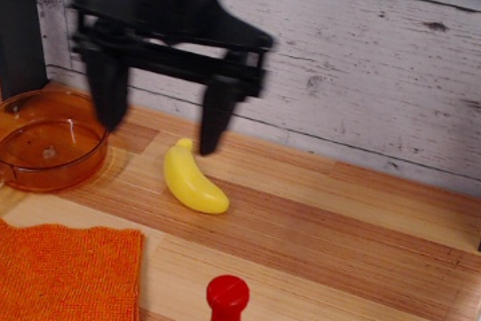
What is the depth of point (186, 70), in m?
0.40
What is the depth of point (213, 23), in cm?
39.0
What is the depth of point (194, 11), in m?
0.37
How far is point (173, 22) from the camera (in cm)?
37.7
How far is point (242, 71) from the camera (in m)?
0.39
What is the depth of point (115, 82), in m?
0.42
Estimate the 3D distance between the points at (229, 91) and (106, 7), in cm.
7.3
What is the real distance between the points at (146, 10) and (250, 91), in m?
0.06
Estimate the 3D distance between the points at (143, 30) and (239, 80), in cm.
5.2
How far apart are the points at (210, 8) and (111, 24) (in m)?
0.05
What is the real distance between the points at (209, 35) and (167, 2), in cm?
2.6
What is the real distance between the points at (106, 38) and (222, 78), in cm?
6.3
